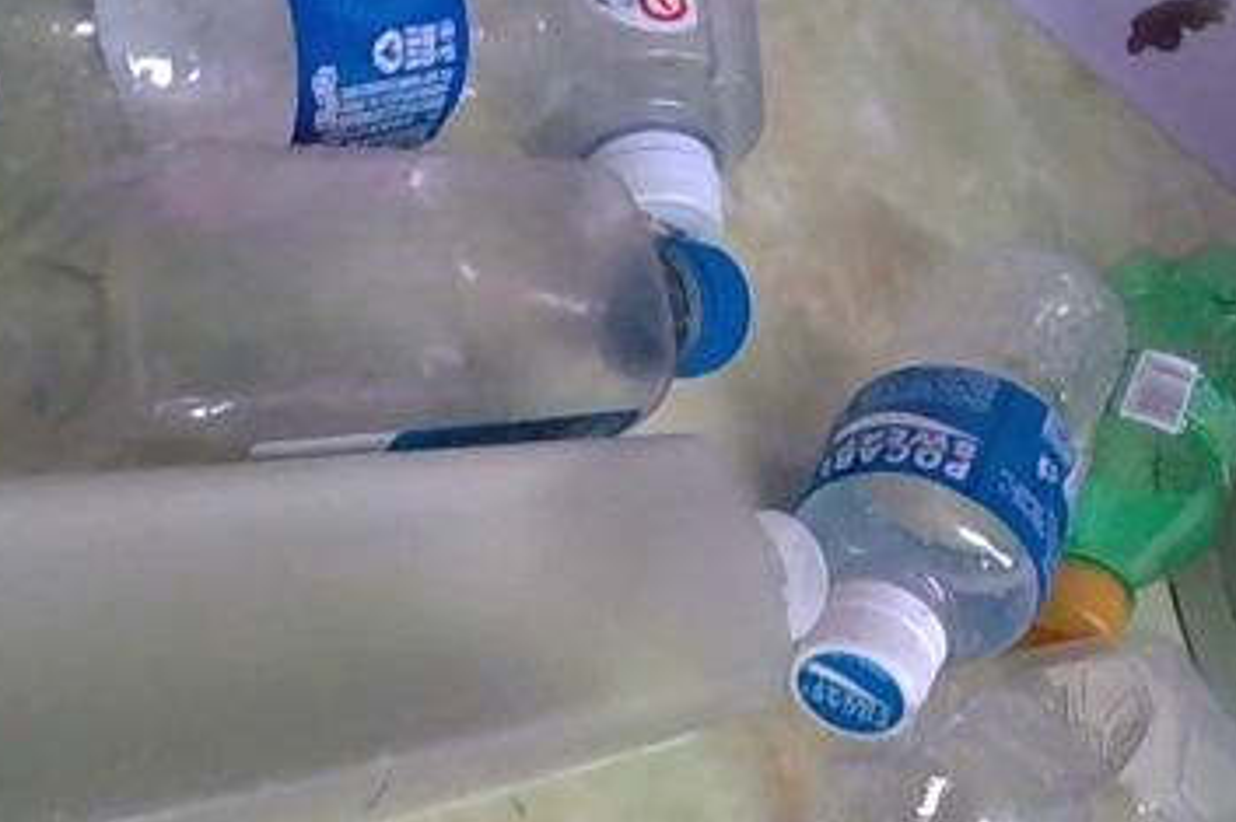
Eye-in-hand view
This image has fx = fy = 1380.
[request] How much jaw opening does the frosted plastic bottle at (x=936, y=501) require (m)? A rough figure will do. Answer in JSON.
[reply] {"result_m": 0.06}
